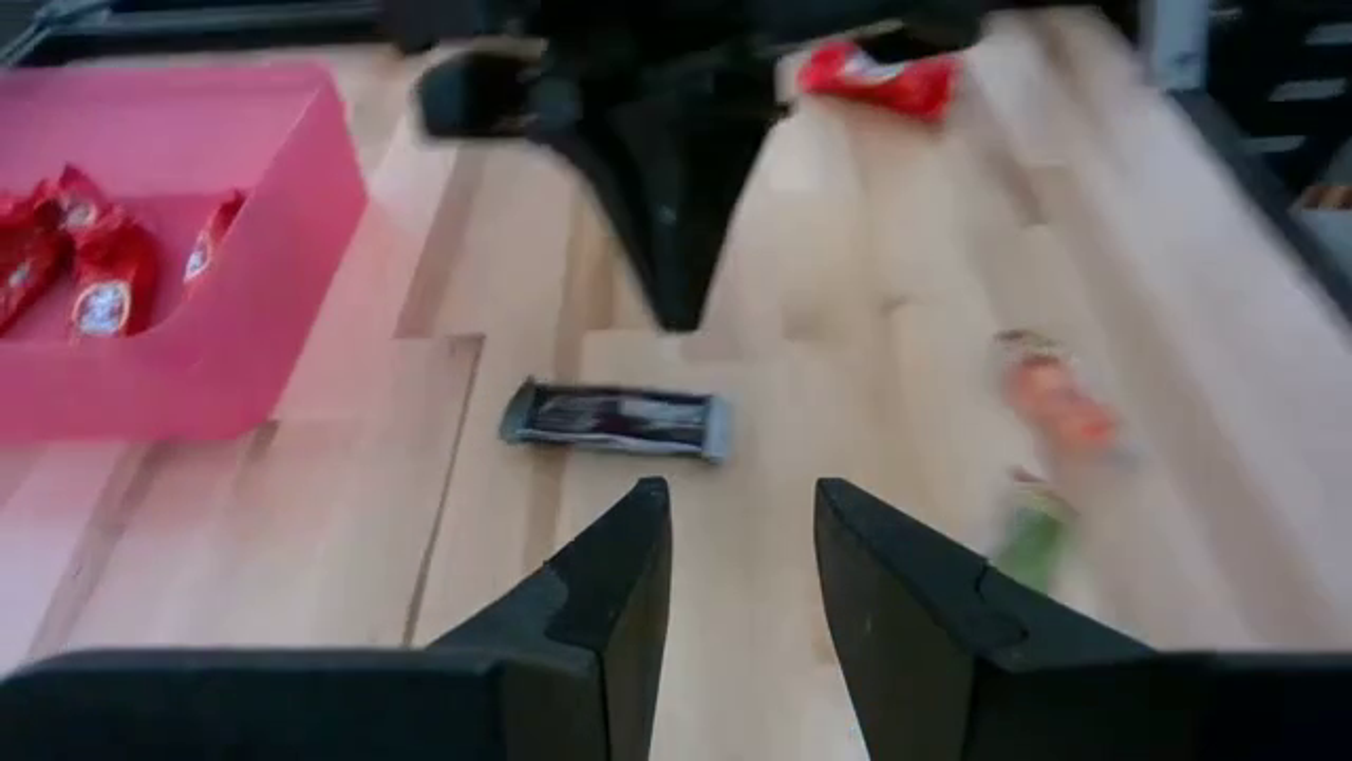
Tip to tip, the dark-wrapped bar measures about 3 inches.
